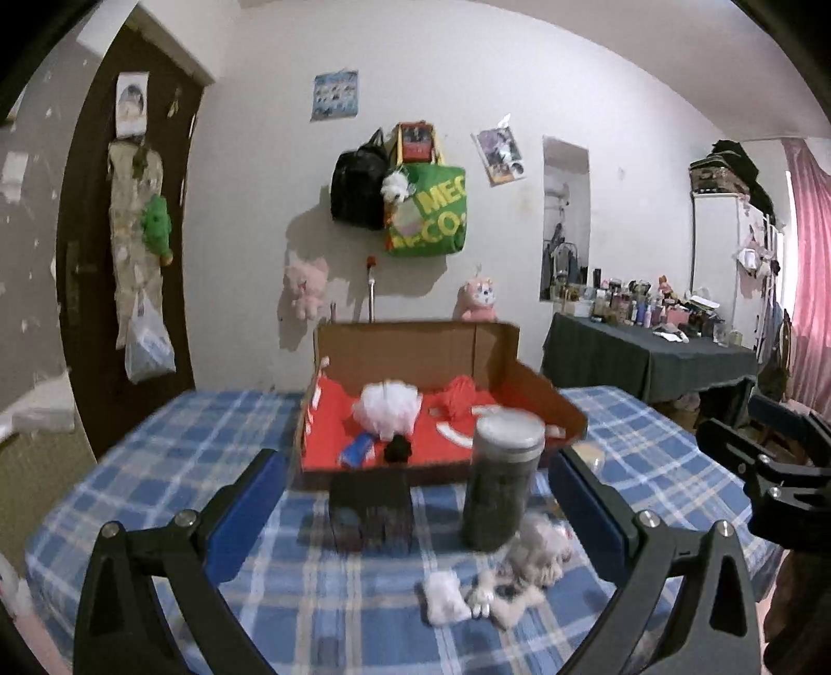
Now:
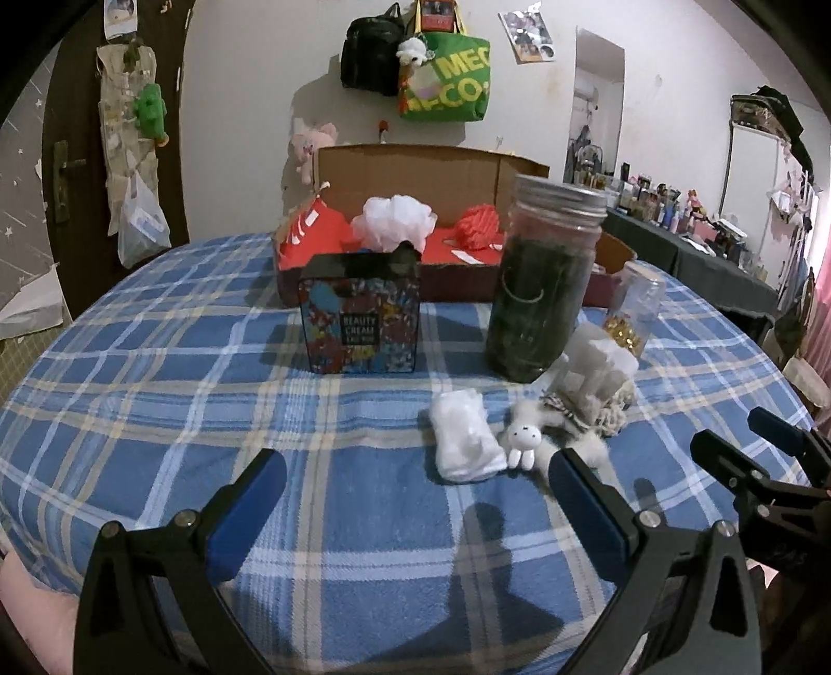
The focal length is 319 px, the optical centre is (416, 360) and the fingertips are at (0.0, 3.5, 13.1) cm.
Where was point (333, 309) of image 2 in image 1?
[354, 524]
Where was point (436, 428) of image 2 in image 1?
[427, 595]
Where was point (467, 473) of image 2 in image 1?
[446, 622]
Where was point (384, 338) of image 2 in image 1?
[389, 536]
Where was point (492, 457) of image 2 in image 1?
[461, 613]
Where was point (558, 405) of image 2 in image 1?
[508, 573]
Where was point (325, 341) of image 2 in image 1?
[347, 536]
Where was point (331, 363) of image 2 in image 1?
[351, 547]
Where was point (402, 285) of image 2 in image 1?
[400, 511]
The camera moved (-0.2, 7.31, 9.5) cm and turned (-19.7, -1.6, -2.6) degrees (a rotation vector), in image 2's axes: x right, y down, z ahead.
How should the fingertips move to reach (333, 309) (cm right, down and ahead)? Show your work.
Match in image 1: (354, 524)
Lens distortion: too large to triangulate
Depth ≈ 17.3 cm
Right of the camera ≈ -4.7 cm
Down from the camera ≈ -2.8 cm
From the fingertips = (right, down, depth) - fingertips = (-4.7, -2.8, 17.3) - (0.0, 3.5, 13.1) = (-4.7, -6.3, 4.2) cm
Would closing now pinch that exact spot? no
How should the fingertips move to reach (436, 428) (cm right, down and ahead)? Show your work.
Match in image 1: (427, 595)
Lens distortion: too large to triangulate
Depth ≈ 15.4 cm
Right of the camera = (x - centre x) · depth / focal length = (436 - 416) · 15.4 / 319 = 1.0 cm
Down from the camera = (y - centre y) · depth / focal length = (428 - 360) · 15.4 / 319 = 3.3 cm
From the fingertips = (right, down, depth) - fingertips = (1.0, 3.3, 15.4) - (0.0, 3.5, 13.1) = (1.0, -0.2, 2.3) cm
Would closing now pinch that exact spot? no
